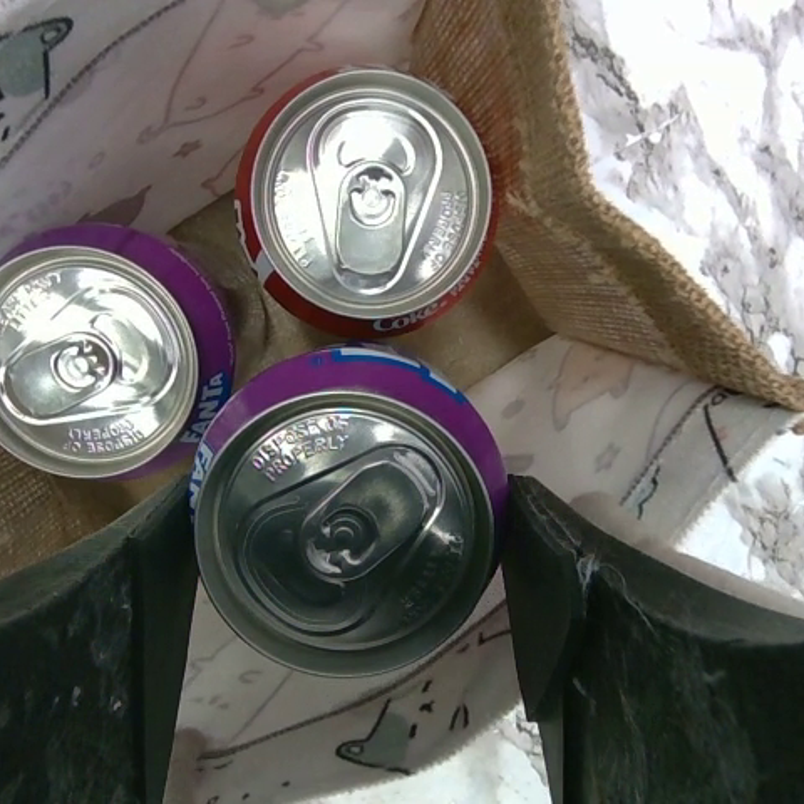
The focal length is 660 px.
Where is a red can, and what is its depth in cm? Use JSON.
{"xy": [365, 191], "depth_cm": 14.7}
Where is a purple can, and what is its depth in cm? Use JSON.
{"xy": [350, 484], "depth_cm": 11.6}
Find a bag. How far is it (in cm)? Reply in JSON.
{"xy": [44, 126], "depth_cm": 13.0}
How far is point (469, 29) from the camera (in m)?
0.138
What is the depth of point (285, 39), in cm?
14.8
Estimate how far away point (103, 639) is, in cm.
8.7
